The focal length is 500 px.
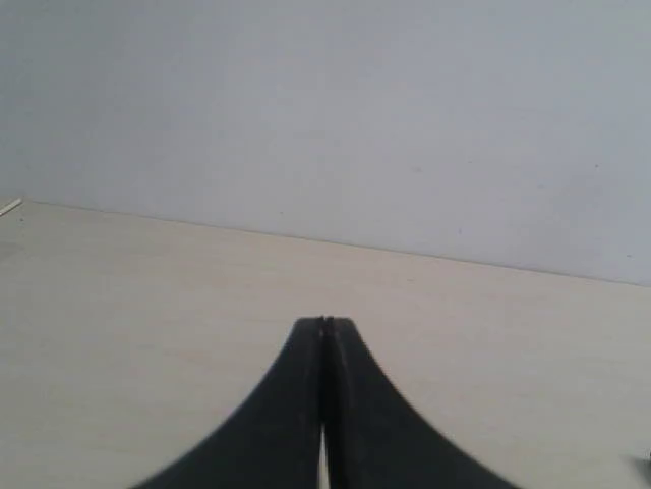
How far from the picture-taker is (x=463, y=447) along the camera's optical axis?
396mm

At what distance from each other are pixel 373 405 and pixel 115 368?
397mm

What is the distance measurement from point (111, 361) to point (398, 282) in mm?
343

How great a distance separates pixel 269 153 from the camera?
667mm

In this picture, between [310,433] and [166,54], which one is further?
[166,54]

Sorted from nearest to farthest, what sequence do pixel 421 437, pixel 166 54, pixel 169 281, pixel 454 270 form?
pixel 421 437 < pixel 169 281 < pixel 166 54 < pixel 454 270

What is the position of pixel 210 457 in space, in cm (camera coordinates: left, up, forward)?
(1.4, -3.0, 6.4)

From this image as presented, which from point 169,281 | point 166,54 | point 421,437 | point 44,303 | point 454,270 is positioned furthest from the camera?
point 454,270

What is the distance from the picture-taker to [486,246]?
0.713m

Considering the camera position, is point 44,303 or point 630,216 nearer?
point 44,303

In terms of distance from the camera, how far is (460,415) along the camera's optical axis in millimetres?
429

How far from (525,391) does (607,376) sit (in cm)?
10.8

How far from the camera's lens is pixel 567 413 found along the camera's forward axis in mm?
452

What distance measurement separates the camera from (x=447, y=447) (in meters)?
0.069

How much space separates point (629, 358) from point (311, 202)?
1.364ft

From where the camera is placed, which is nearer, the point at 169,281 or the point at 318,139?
the point at 169,281

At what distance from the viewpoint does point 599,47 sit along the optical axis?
60.3 centimetres

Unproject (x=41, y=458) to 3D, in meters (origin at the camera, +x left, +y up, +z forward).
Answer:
(0.186, -0.156, 0.332)

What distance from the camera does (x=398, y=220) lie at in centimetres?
70.2

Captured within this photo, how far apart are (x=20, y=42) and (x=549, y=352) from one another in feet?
2.332

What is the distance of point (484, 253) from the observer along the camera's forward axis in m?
0.718

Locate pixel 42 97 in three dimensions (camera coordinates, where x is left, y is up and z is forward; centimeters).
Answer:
(35.9, 15.9, 64.5)

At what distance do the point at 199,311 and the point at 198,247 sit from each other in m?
0.147
